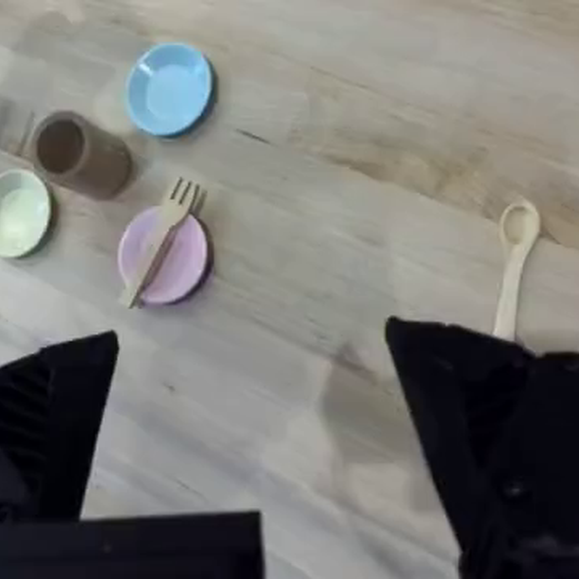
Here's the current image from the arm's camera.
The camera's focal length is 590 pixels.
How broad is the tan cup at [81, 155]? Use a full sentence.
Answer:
The physical width of the tan cup at [81, 155] comes out to 5.2 centimeters.
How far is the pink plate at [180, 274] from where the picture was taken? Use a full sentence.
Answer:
The estimated depth of the pink plate at [180, 274] from the camera is 46.7 centimeters.
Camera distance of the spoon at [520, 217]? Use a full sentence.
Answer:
From where the picture was taken, the spoon at [520, 217] is about 39.7 centimeters away.
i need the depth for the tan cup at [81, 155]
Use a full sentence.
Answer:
From the lens, the tan cup at [81, 155] is about 48.1 centimeters away.
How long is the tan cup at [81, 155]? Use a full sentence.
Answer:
The real-world length of the tan cup at [81, 155] comes to approximately 7.8 centimeters.
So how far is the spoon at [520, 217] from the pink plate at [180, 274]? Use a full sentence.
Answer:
In the real scene, the spoon at [520, 217] and the pink plate at [180, 274] are separated by 25.0 centimeters, point to point.
